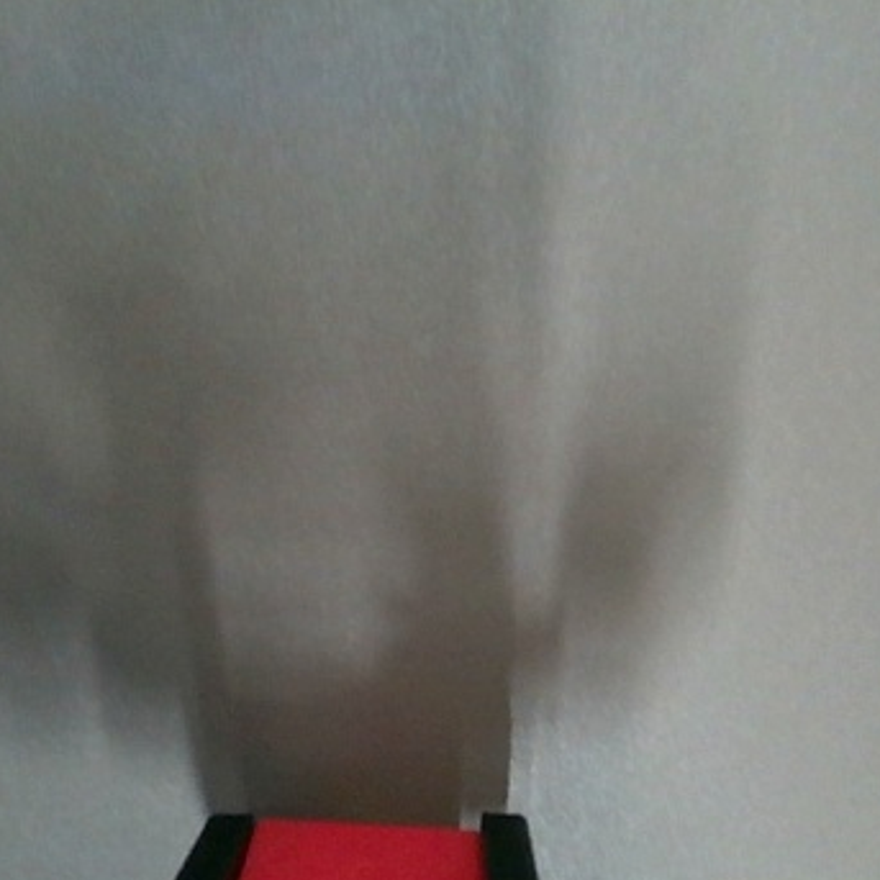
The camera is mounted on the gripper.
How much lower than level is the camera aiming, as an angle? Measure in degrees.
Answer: 81°.
